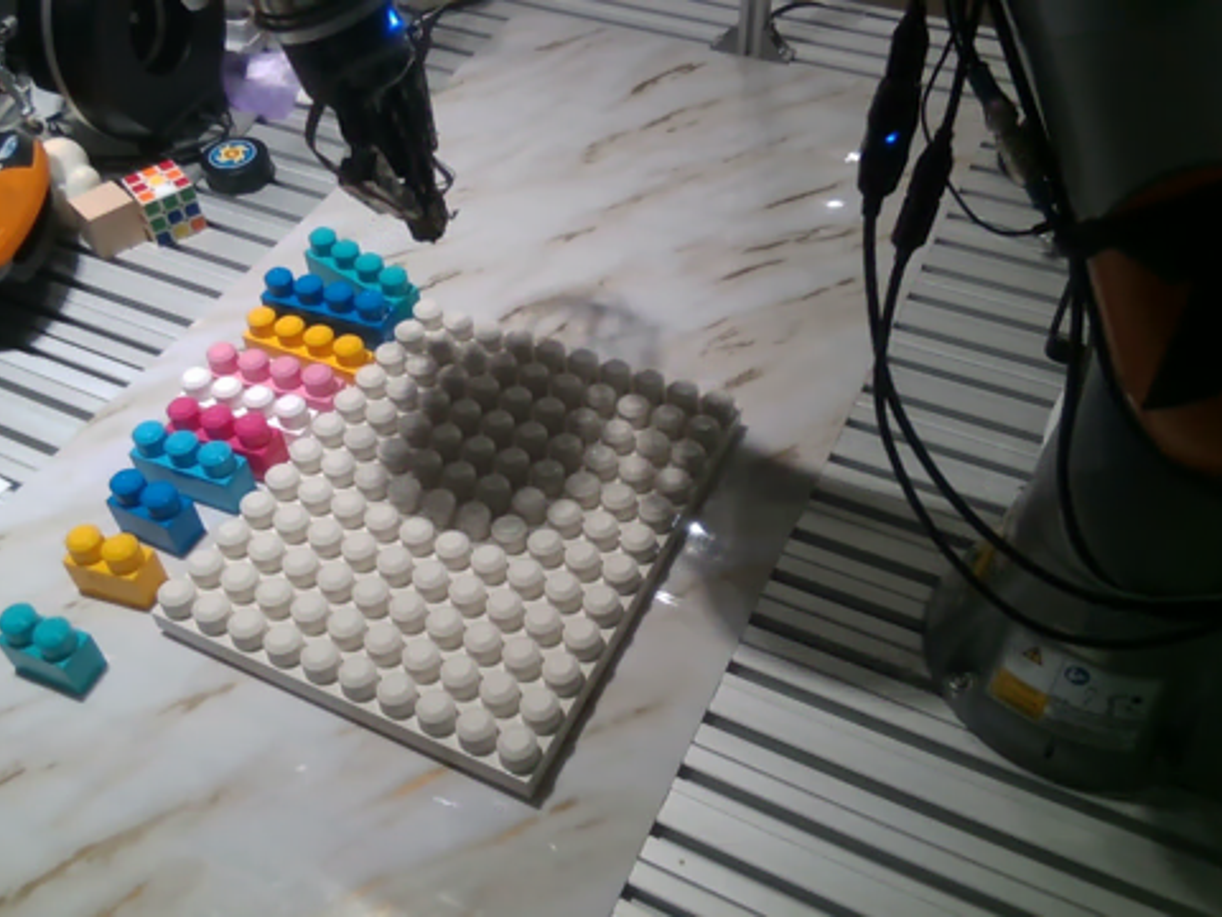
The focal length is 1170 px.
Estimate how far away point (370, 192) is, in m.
0.76
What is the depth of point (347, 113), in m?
0.73
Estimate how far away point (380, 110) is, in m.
0.75
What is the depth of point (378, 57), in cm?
70.8
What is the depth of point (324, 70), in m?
0.71
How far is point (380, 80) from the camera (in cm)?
71.6
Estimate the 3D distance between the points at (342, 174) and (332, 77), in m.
0.06
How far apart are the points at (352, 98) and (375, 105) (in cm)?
2.5
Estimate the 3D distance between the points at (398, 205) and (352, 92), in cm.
8.2
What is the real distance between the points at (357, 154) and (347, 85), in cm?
4.2
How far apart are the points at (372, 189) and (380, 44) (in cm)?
8.8
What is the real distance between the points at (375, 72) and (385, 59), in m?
0.01
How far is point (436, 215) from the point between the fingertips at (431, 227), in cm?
1.0
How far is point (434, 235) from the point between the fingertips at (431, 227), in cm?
1.4
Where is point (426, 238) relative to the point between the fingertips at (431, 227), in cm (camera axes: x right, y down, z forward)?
-0.2, 1.0, -1.5
